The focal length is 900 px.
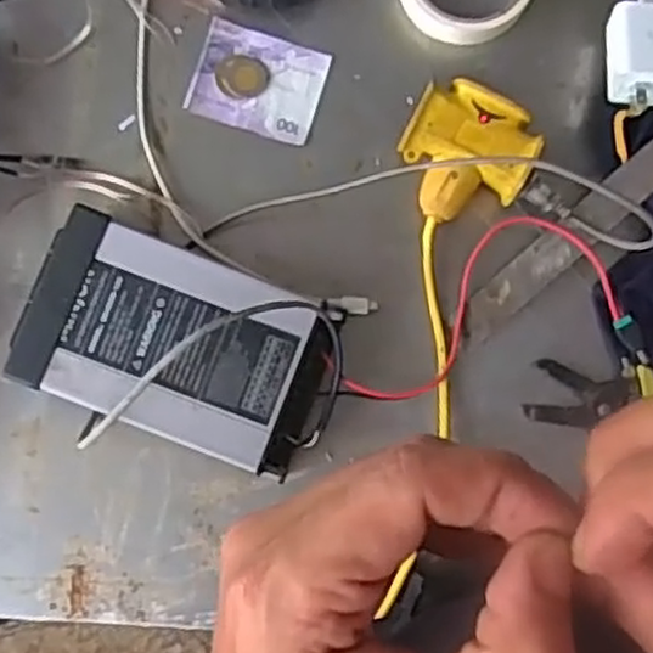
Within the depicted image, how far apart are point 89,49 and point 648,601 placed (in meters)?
0.52

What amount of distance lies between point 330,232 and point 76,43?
21.0 centimetres

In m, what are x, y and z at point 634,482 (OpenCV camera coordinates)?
(0.062, 0.031, 0.183)

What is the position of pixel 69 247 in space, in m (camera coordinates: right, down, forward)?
(-0.154, -0.047, 0.541)

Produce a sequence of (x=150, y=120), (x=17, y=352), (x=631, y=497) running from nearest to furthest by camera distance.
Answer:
(x=631, y=497) < (x=17, y=352) < (x=150, y=120)

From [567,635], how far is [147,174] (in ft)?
1.51

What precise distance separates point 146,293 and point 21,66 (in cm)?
19.4

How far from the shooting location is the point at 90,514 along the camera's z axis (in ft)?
1.87

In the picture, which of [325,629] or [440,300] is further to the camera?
[440,300]

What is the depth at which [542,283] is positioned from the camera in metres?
0.58

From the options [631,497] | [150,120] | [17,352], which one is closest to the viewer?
[631,497]

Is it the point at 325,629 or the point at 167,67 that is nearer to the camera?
the point at 325,629

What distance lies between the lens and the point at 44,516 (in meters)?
0.57

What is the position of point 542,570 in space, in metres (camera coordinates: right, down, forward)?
(0.047, 0.053, 0.195)

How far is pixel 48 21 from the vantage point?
61.0 centimetres

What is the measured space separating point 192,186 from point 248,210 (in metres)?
0.04

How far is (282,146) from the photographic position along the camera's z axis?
59.7 cm

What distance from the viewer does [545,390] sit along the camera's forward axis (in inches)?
22.79

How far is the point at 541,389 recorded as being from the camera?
22.78 inches

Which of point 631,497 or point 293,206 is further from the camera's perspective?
point 293,206

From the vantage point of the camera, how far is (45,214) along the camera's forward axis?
597 mm

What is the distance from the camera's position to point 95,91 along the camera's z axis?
0.60 m

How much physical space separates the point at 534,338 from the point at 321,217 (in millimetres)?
158
